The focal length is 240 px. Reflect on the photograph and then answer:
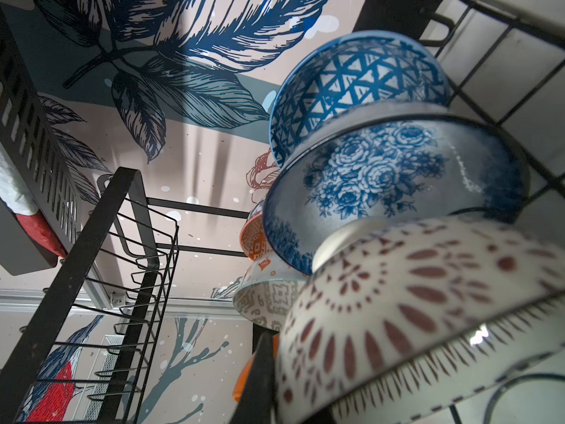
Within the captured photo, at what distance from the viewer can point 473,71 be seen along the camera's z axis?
13.0 cm

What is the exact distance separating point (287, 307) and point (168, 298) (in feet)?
1.869

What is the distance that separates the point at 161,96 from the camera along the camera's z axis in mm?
319

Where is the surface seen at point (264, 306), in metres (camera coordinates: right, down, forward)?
(-0.019, 0.093, 0.252)

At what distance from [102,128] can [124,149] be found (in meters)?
0.037

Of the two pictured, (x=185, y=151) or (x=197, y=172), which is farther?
(x=197, y=172)

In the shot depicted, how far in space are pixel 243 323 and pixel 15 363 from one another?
0.664m

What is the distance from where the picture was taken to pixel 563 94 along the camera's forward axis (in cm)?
9.3

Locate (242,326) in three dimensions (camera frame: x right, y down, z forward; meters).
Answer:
(-0.126, 0.334, 0.745)

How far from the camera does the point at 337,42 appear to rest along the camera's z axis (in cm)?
12.6

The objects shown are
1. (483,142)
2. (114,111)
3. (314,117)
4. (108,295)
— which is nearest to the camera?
(483,142)

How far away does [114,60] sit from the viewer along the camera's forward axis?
286 mm

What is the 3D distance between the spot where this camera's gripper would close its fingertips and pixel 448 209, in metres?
0.116

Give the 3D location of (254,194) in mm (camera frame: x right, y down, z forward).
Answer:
(-52, -31, 446)

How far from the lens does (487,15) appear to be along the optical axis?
0.413 ft

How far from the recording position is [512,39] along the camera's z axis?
112 millimetres

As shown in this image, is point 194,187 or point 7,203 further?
point 194,187

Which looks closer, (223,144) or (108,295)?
(223,144)

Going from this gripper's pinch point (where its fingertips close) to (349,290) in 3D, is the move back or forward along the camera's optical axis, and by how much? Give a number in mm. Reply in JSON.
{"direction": "back", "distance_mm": 33}

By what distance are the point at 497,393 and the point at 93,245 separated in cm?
25.7

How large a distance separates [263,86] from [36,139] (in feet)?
0.841

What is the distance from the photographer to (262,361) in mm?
76

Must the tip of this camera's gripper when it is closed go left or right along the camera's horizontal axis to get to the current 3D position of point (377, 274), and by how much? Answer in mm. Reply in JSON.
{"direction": "right", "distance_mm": 25}

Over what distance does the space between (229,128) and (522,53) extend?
1.034 feet

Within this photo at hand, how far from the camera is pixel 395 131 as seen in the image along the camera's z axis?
129 millimetres

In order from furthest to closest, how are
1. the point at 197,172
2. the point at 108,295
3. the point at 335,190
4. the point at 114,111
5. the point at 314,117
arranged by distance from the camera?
1. the point at 108,295
2. the point at 197,172
3. the point at 114,111
4. the point at 314,117
5. the point at 335,190

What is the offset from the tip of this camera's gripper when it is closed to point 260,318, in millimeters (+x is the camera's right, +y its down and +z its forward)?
(-22, 55, 154)
